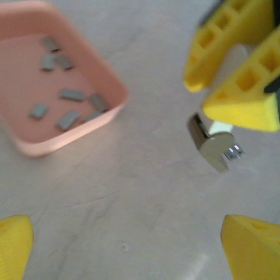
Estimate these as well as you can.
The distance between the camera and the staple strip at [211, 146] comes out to 164 mm.
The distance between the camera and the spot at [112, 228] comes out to 218 mm.
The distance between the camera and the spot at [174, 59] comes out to 395 mm.
